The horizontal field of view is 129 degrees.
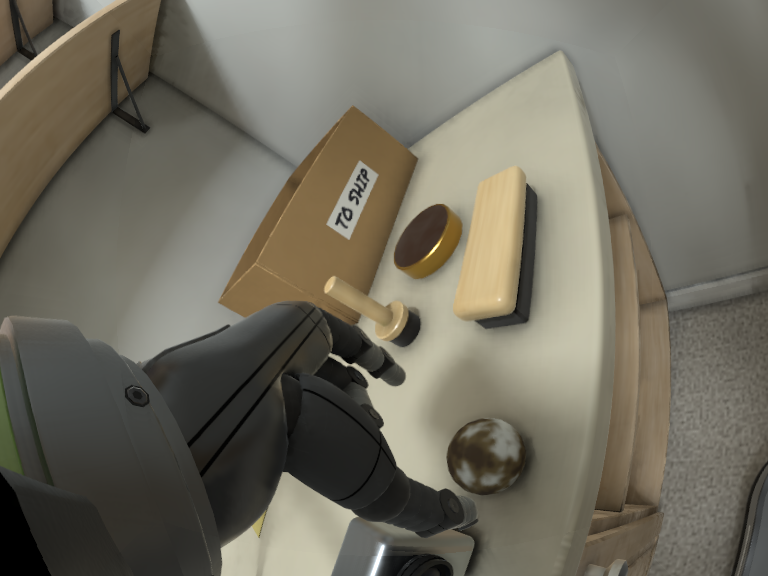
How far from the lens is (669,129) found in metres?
0.372

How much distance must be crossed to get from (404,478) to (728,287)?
3.271 feet

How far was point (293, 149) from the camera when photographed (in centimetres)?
71.0

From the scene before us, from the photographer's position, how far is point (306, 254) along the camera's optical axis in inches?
14.94

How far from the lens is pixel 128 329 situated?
0.485 meters

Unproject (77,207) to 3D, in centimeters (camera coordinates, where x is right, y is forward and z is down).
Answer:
(-57.8, 44.7, -15.2)

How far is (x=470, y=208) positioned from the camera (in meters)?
0.337

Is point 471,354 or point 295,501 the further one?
point 295,501

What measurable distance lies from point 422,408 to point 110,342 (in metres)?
0.551

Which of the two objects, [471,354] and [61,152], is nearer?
[471,354]

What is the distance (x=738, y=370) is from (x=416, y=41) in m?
1.009

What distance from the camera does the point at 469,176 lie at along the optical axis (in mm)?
372

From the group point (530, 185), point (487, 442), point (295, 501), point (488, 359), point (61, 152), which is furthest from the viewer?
point (61, 152)

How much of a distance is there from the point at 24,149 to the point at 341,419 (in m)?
0.640

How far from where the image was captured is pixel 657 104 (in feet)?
1.148

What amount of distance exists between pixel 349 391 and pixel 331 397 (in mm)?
65

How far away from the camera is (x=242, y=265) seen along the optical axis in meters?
0.580

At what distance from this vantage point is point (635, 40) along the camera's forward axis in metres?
0.288

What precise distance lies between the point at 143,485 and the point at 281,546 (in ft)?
1.214

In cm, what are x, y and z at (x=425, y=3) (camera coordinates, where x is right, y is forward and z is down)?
(5.8, 36.1, -40.0)

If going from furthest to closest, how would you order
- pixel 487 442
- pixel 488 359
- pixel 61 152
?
pixel 61 152 > pixel 488 359 > pixel 487 442

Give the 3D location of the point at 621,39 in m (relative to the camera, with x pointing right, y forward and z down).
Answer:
(0.325, 0.297, -0.340)

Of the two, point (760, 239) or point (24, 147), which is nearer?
point (24, 147)
